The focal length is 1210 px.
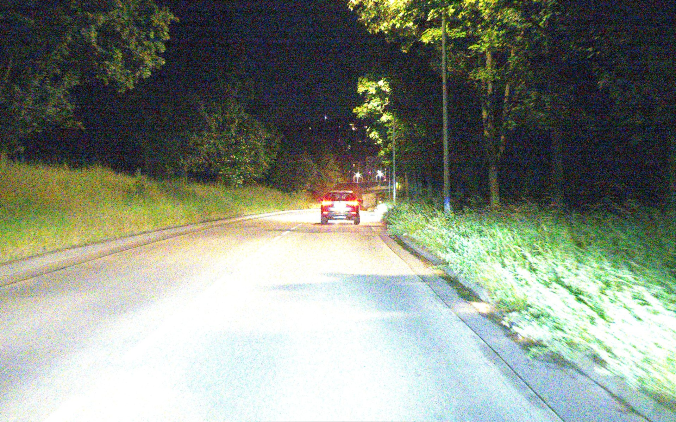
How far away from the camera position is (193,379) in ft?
31.3

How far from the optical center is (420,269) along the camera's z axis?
908 inches

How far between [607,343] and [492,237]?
8.55 metres

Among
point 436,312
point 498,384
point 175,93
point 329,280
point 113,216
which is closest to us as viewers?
point 498,384

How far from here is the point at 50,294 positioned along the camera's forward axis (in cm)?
1662

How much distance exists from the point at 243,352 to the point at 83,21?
54.2ft

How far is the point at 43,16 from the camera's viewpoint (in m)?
25.9

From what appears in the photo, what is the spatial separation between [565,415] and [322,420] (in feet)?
5.58

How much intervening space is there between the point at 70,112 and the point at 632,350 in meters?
22.9

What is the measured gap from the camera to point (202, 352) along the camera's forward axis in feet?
36.2

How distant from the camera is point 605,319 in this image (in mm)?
9923

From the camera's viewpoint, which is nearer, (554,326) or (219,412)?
(219,412)

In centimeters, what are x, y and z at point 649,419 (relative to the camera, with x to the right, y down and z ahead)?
(207, 140, 797)

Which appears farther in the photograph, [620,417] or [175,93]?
[175,93]

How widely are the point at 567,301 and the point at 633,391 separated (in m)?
1.96

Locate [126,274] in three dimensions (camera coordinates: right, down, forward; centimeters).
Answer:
(-351, 113, 2021)

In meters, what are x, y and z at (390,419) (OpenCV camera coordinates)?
(0.36, 1.39, 7.92)

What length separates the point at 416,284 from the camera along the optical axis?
19.3 meters

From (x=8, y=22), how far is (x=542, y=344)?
54.8 feet

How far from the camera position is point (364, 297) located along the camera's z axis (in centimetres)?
1690

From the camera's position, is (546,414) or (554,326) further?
(554,326)

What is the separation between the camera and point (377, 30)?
35798 millimetres

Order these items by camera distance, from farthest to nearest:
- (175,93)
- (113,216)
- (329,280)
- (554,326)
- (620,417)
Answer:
(175,93)
(113,216)
(329,280)
(554,326)
(620,417)
